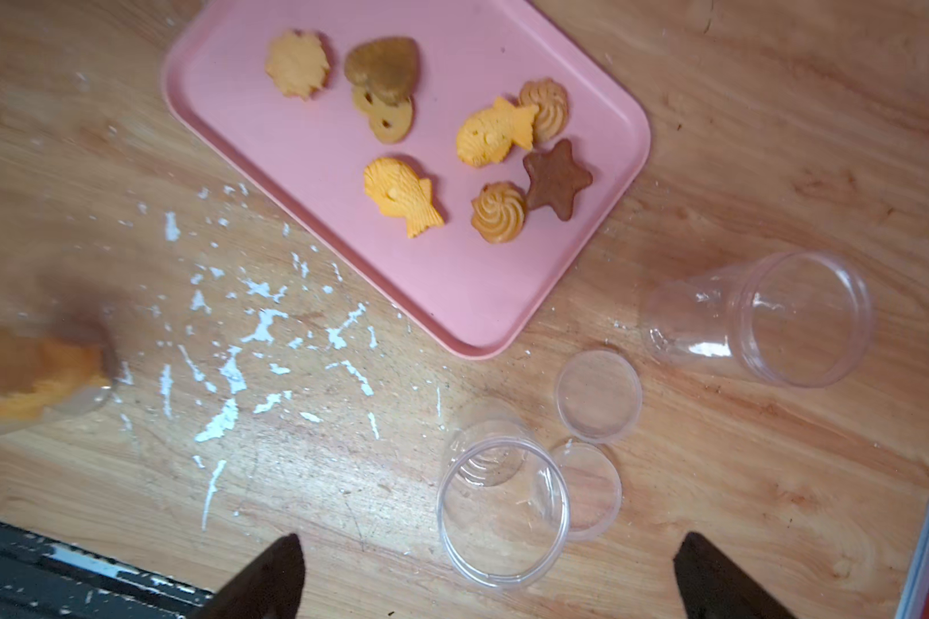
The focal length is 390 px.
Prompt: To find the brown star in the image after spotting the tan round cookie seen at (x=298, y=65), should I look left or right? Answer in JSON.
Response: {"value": "right"}

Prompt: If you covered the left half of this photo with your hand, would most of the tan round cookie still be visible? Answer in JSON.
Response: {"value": "no"}

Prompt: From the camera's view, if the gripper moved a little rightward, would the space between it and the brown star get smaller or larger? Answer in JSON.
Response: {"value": "smaller"}

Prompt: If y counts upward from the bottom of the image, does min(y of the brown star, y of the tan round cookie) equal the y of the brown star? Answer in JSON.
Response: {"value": "yes"}

